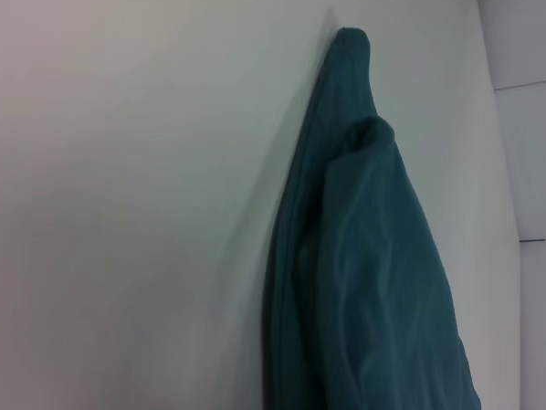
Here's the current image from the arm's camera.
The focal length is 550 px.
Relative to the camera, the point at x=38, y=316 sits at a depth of 4.5 inches.
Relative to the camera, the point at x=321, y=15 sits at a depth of 10.8 inches.
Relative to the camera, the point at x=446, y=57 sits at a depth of 23.0 inches.
